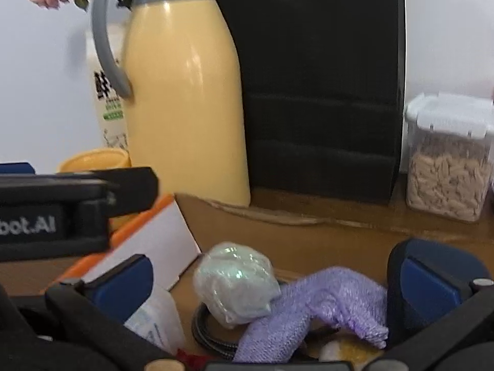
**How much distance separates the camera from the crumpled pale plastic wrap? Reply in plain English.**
The depth is 0.250 metres.

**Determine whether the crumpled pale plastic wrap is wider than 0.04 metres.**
Yes

